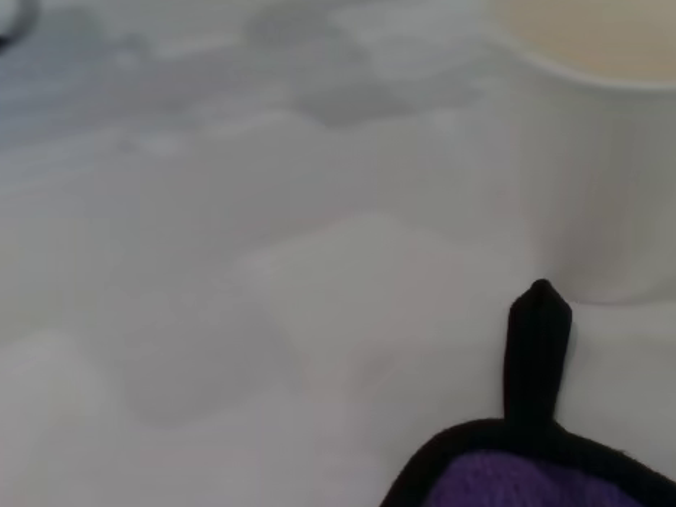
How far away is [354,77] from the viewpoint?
369mm

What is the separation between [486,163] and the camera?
32.6 centimetres

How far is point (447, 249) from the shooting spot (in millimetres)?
297

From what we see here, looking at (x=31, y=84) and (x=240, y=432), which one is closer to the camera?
(x=240, y=432)

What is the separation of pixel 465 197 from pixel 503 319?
0.188 ft

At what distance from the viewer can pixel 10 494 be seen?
9.70 inches

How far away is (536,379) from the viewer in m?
0.255

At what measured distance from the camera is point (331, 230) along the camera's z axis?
0.308 metres

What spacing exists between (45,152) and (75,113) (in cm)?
2.6

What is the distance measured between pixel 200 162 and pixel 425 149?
3.41 inches

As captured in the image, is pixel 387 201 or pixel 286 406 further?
pixel 387 201

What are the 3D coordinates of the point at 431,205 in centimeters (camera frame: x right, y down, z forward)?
(3.3, -1.7, 31.3)

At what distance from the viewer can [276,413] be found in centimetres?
25.8

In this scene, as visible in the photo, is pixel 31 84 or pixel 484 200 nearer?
pixel 484 200

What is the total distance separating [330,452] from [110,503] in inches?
2.47

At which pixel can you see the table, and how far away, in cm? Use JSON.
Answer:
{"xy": [124, 376], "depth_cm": 27.1}

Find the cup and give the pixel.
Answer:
[630,130]

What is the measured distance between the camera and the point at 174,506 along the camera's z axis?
0.788ft

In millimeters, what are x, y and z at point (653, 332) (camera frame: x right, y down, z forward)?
(94, 24, 263)
